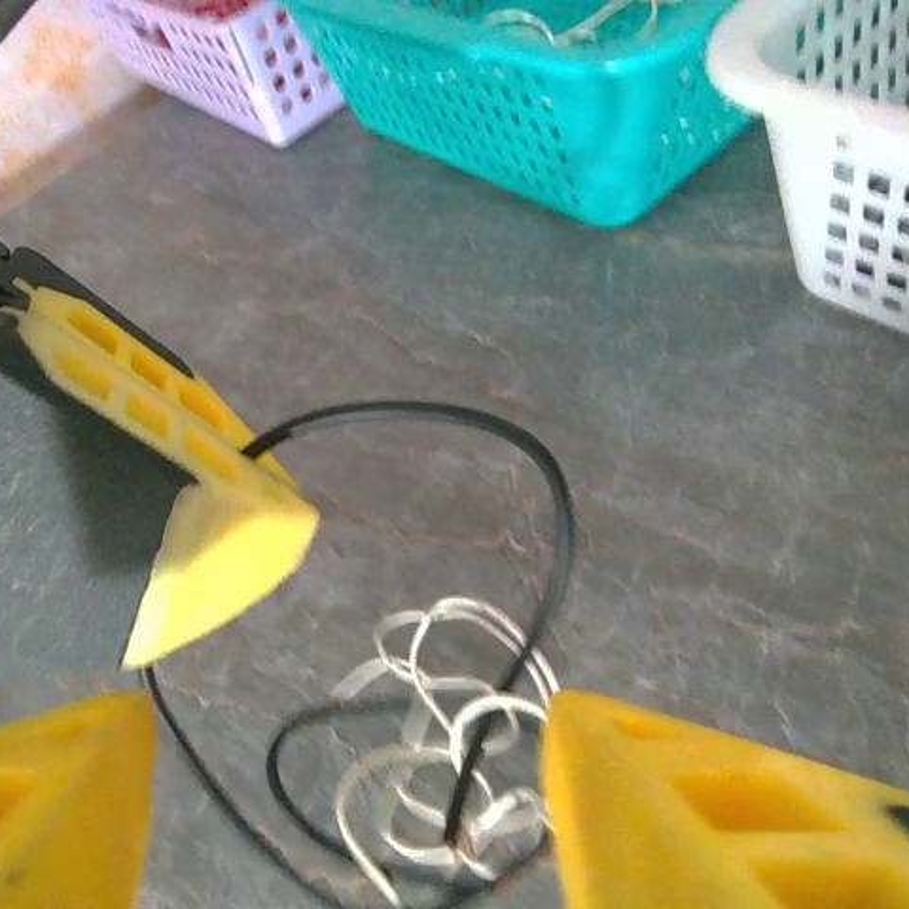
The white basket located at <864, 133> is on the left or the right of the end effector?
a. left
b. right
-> b
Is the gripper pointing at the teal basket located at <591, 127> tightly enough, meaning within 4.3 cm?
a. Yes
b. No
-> b
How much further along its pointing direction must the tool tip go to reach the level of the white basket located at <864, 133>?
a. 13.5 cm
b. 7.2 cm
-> a
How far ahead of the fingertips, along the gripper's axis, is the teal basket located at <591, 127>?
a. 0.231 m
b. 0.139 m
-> a
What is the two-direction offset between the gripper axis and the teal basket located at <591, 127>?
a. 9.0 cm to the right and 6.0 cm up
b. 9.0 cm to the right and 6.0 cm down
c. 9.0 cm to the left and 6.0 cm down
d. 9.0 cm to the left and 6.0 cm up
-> a
